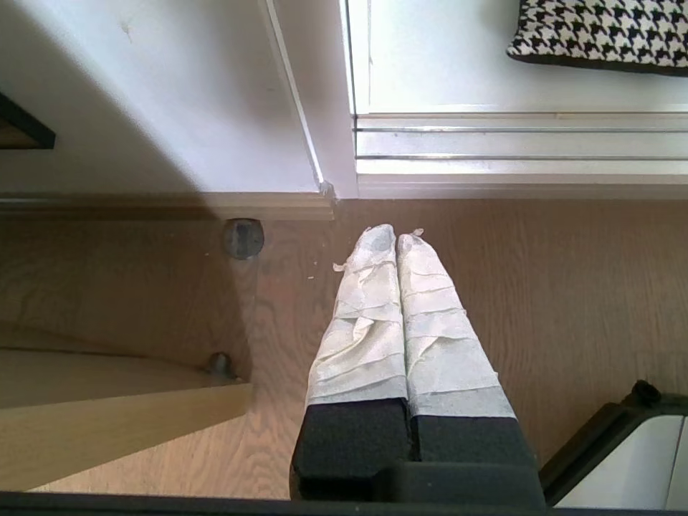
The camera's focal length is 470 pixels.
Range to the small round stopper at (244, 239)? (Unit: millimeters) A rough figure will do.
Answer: 684 mm
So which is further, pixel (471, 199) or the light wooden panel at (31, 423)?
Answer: pixel (471, 199)
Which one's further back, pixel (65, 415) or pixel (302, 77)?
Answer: pixel (302, 77)
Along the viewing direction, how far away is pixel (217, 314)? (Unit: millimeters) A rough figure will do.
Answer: 663 mm
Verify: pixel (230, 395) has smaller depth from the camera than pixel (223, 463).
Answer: yes
